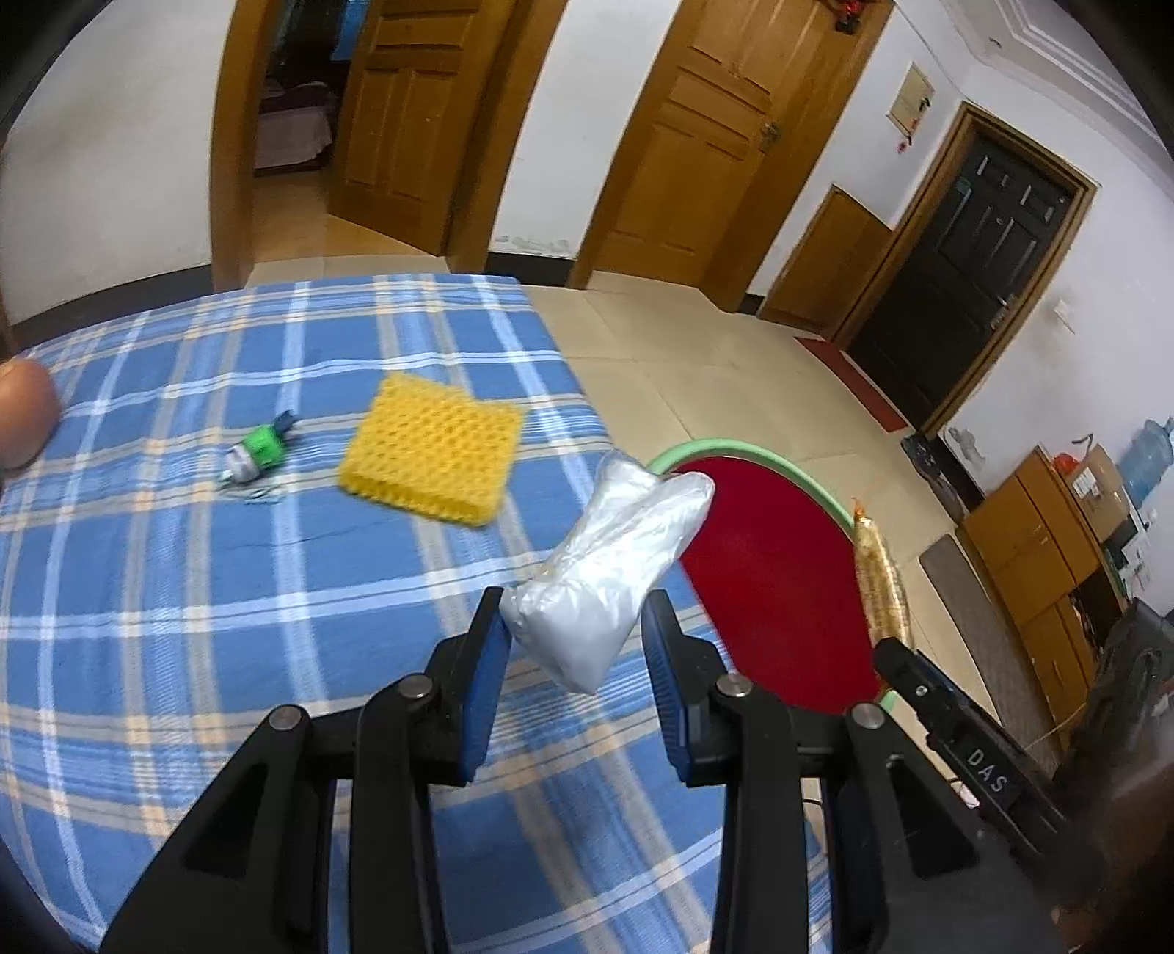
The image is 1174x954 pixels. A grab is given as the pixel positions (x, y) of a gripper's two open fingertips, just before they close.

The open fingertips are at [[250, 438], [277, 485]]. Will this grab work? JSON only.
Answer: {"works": true}

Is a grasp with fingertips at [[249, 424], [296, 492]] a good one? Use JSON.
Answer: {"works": true}

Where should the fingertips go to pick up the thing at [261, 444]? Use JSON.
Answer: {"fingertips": [[231, 430], [300, 498]]}

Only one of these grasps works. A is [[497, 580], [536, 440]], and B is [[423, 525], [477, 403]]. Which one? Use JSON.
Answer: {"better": "B", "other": "slips"}

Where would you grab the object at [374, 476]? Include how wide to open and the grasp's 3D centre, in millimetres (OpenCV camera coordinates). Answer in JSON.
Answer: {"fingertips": [[343, 451], [509, 513]], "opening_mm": 90, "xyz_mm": [-76, -2, 206]}

